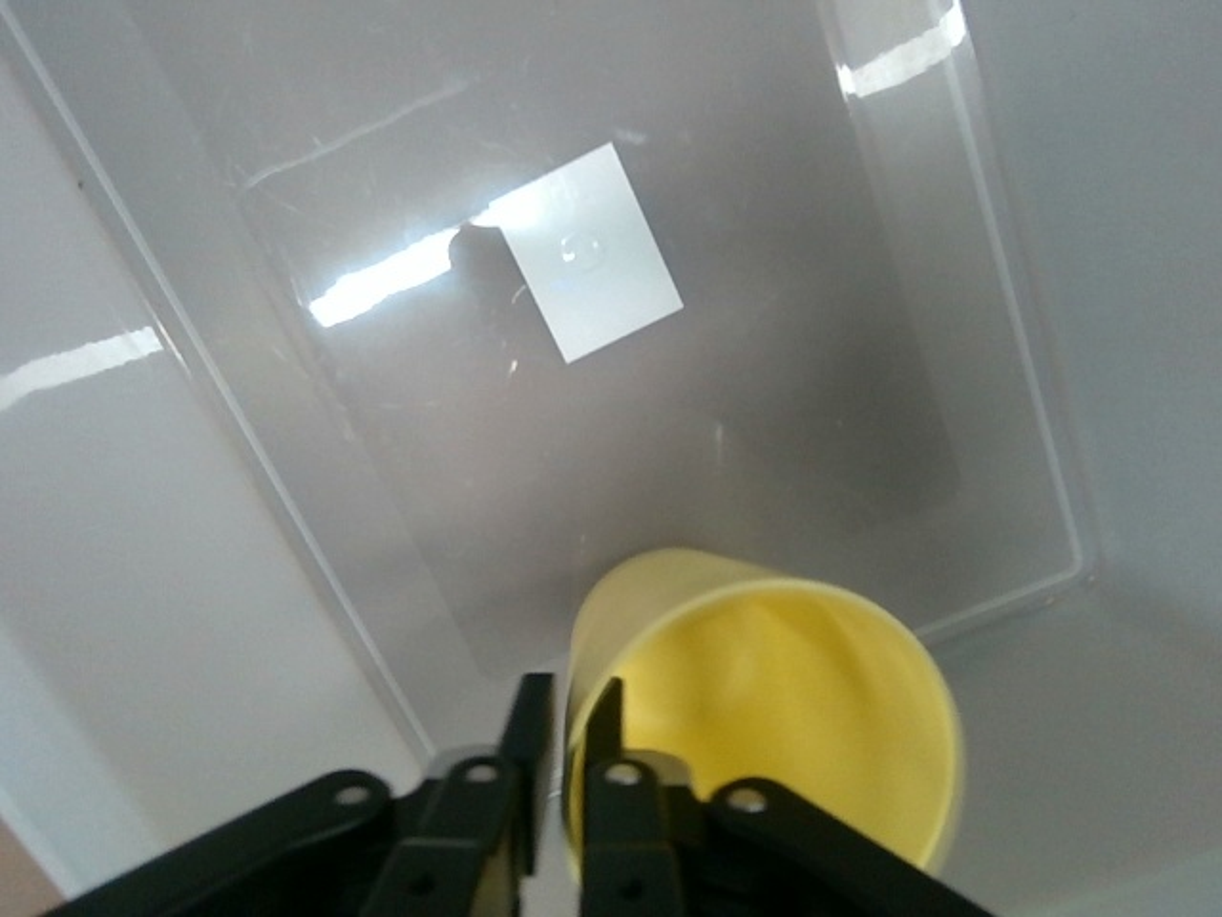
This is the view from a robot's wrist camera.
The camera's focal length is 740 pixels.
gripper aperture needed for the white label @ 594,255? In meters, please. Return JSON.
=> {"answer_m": 0.04}
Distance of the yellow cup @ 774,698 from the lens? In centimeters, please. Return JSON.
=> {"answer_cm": 20}
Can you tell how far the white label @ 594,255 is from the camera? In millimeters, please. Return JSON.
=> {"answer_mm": 194}
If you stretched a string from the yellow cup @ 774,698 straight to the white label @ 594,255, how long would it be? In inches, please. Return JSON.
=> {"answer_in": 5}
